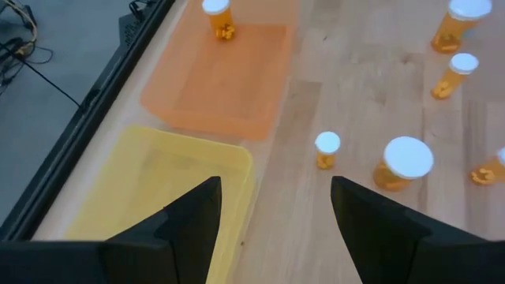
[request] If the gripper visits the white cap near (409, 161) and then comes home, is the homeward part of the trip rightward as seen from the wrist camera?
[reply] No
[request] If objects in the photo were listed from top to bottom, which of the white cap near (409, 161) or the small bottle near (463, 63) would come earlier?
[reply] The small bottle
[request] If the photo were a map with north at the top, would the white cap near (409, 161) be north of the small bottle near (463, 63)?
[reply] No
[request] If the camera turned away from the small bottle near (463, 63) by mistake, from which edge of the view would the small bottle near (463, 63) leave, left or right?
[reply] Right
